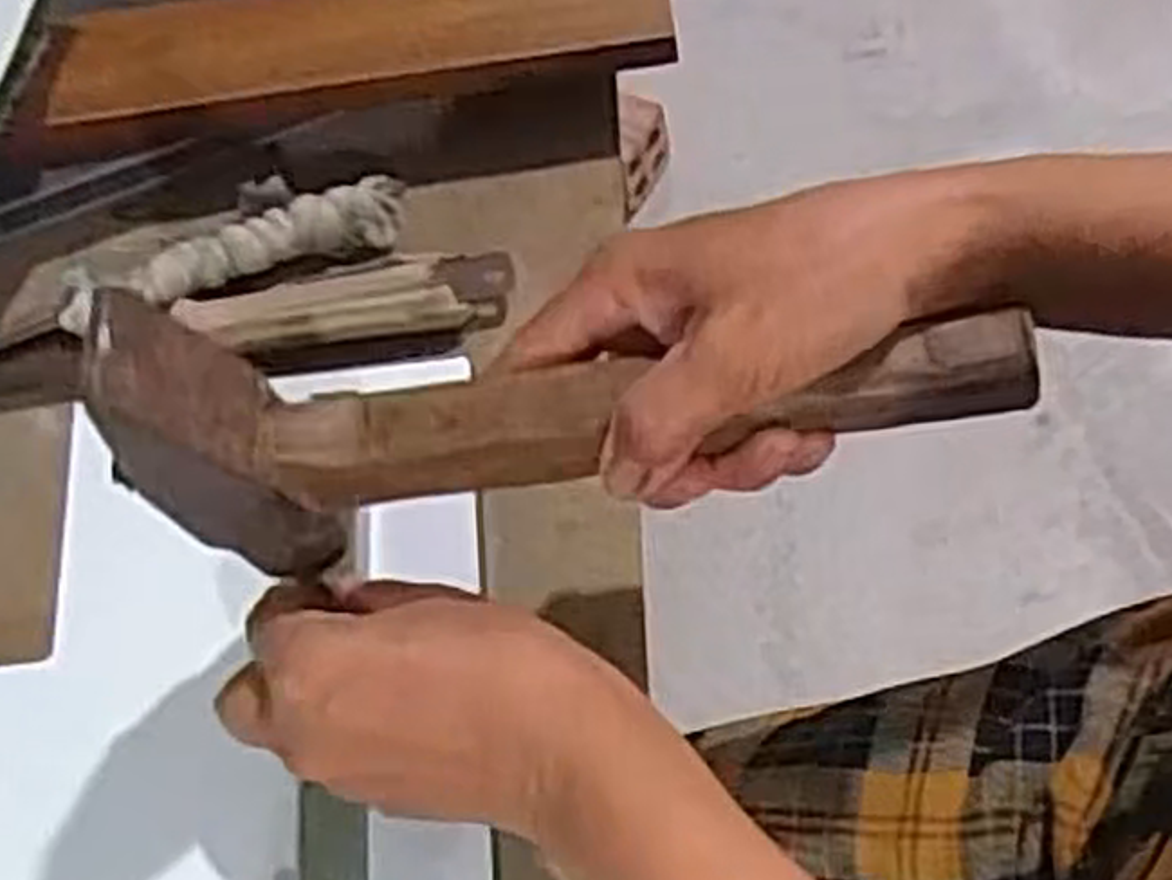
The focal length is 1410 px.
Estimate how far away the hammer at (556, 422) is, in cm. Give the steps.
Edges: (80, 380), (1037, 404)
True span across the view ≈ 25.9 cm
Span in the image = √((1037 − 80)² + (404 − 380)²) = 957 px
Distance from the camera = focal length × true span ÷ span in the image = 1410 × 25.9 ÷ 957 = 38.2 cm
